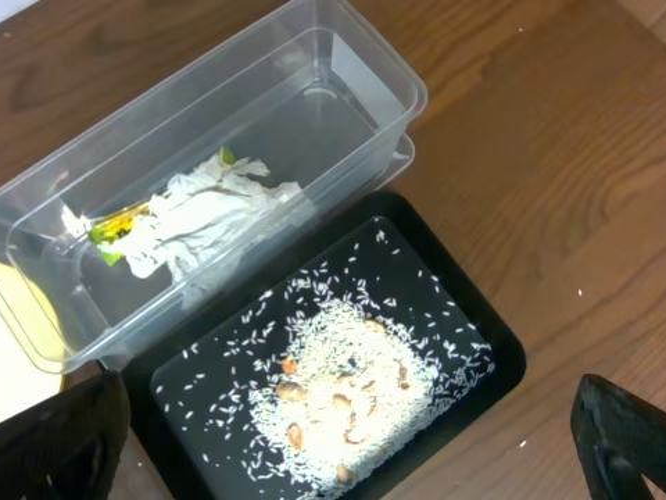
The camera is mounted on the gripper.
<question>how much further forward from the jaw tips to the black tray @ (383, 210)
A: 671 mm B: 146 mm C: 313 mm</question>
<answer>C</answer>
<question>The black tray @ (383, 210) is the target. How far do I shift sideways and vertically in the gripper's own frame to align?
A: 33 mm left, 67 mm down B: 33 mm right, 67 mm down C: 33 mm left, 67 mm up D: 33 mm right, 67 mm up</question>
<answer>B</answer>
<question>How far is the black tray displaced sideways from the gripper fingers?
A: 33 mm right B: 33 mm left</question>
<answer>A</answer>
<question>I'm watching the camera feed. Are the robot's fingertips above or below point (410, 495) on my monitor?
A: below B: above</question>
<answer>B</answer>
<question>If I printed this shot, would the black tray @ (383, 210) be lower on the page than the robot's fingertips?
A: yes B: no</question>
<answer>B</answer>
